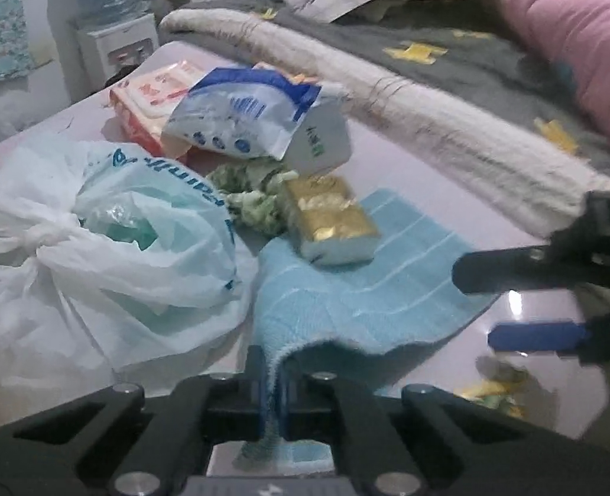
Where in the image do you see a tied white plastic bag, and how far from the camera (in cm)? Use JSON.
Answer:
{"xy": [99, 263], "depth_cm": 21.8}

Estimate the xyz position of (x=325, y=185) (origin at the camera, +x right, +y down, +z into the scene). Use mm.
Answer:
(15, -44, 312)

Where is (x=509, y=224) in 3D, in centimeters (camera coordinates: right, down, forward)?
(16.8, -1.9, 33.5)

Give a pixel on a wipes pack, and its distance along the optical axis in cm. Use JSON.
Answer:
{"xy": [152, 97], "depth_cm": 44.3}

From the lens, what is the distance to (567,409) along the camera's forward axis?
247 millimetres

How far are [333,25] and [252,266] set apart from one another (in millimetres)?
433

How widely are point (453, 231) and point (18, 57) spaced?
1813 millimetres

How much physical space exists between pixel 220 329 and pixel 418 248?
147 mm

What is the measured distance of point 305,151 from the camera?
1.219 feet

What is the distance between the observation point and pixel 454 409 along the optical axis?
8.3 centimetres

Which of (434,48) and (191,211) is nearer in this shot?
(191,211)

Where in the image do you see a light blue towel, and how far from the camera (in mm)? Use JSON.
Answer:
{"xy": [359, 287], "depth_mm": 280}

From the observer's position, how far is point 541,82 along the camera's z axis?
0.492 metres

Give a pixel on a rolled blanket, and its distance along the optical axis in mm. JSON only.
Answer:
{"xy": [383, 97], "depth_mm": 437}

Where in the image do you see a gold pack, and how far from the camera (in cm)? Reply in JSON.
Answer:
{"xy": [330, 228], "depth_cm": 28.3}

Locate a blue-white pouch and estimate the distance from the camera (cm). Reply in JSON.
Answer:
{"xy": [247, 115], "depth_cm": 34.1}

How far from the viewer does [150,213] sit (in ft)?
0.824

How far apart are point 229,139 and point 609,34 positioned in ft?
1.418

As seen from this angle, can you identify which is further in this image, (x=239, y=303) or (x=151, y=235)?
(x=239, y=303)

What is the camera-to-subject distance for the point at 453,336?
0.271 m

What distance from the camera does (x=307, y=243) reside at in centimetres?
27.8

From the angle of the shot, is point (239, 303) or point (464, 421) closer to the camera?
point (464, 421)

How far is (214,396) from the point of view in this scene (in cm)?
9.6
